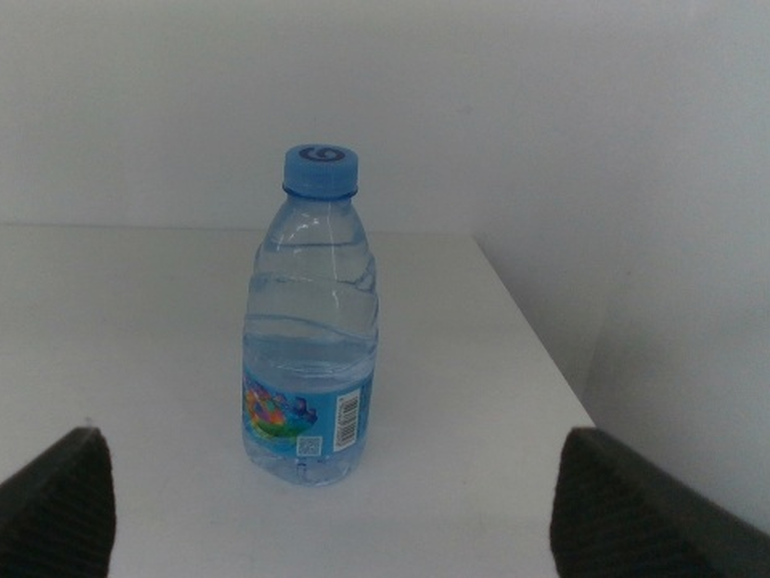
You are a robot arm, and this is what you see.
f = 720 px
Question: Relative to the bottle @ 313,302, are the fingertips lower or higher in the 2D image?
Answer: In the 2D image, the fingertips appear lower than the bottle @ 313,302.

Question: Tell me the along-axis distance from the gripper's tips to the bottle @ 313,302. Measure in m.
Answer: About 0.20 m, forward only.

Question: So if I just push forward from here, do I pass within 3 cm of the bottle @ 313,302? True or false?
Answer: False.

